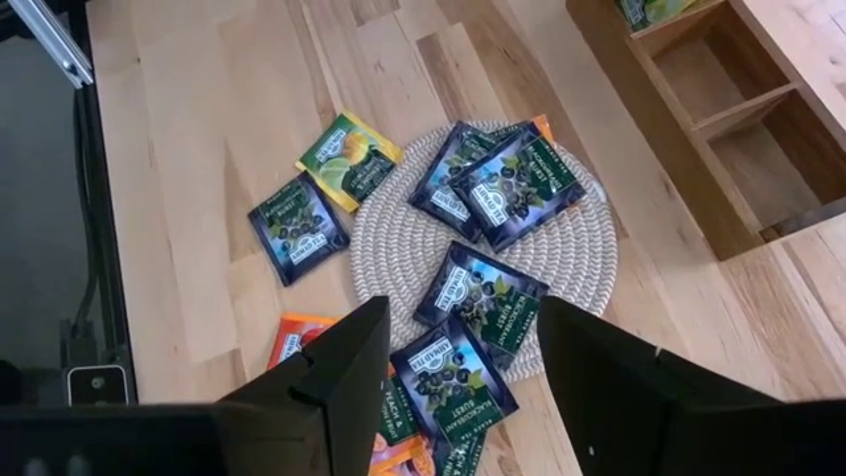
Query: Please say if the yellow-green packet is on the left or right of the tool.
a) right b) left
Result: b)
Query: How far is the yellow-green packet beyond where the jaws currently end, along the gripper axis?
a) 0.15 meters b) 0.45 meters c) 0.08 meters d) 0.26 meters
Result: d)
